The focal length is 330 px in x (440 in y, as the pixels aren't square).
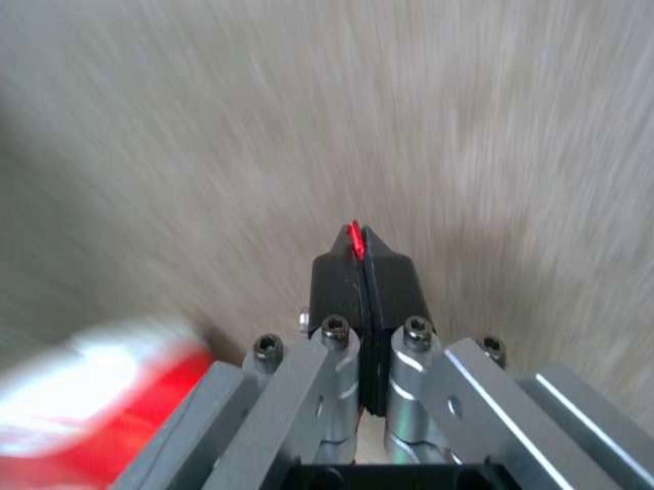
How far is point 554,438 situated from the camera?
0.060 metres

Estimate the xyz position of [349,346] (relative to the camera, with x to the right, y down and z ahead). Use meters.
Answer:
(0.006, 0.021, 0.090)

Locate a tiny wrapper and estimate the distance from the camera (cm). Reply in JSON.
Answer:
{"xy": [355, 239], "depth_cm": 13.3}

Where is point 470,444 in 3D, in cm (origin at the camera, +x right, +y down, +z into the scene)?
(3.2, 3.4, 7.4)

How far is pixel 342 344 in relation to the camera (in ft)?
0.291

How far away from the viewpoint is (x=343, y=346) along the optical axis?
8.9 cm

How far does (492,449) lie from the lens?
2.65 inches

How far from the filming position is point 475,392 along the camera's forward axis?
0.230 feet

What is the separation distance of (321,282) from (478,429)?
0.058 metres

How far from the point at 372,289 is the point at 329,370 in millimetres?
34

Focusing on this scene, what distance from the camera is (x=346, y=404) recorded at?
0.297ft

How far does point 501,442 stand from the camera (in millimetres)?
65

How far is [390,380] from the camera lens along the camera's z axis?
0.096 metres

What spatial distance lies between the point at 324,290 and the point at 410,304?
0.028m
